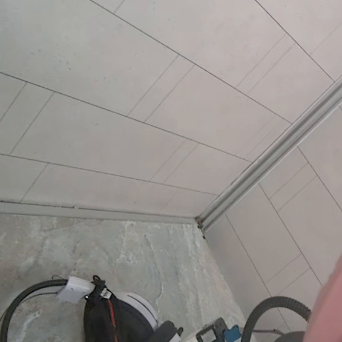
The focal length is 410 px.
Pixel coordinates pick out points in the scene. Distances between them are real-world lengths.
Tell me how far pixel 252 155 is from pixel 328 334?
3.004 ft

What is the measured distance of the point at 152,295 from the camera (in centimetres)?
76.0

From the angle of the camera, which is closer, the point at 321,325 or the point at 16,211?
the point at 321,325

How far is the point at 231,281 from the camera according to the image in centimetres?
100.8

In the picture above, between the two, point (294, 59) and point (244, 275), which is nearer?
point (294, 59)

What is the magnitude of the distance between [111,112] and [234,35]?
0.741 ft

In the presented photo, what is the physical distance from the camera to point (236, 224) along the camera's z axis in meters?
1.023

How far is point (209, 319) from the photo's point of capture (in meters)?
0.812

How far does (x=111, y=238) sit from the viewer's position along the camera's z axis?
79.4cm

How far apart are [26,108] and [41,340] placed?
28.7 cm

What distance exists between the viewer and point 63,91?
24.39 inches

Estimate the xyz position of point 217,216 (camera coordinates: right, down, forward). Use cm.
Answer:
(12.8, 11.3, 105.2)

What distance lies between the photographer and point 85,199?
83.1cm

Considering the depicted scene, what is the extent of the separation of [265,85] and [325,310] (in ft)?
2.462

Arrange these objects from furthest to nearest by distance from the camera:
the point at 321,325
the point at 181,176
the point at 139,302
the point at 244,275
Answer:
the point at 244,275 > the point at 181,176 > the point at 139,302 > the point at 321,325

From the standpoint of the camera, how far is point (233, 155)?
0.926m

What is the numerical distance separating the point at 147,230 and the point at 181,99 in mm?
286

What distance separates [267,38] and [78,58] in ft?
0.999

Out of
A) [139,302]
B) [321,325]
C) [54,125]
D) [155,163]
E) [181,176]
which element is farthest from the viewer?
[181,176]

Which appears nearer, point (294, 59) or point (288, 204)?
point (294, 59)

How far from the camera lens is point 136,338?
0.565 m

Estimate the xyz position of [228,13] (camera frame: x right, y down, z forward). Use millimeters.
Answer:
(90, -220, 615)

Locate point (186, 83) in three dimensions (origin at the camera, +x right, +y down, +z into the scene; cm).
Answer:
(3.1, -13.4, 69.4)
